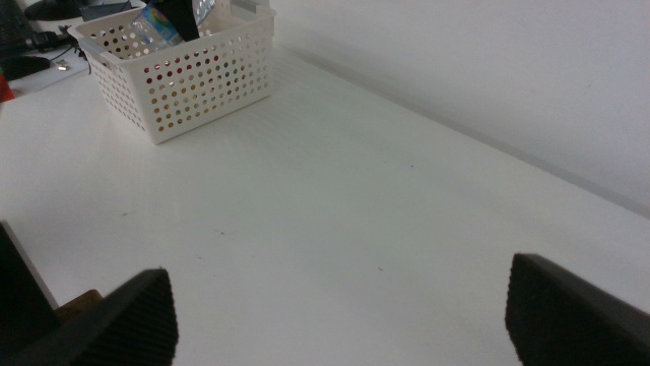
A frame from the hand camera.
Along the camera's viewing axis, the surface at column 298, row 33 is 38.8 inches out.
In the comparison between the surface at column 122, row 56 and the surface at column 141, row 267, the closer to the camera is the surface at column 141, row 267.
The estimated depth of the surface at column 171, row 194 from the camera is 24.0 inches.
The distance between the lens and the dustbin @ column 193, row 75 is 26.7 inches.
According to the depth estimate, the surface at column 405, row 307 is 18.7 inches from the camera.
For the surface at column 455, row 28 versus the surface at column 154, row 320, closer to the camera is the surface at column 154, row 320.
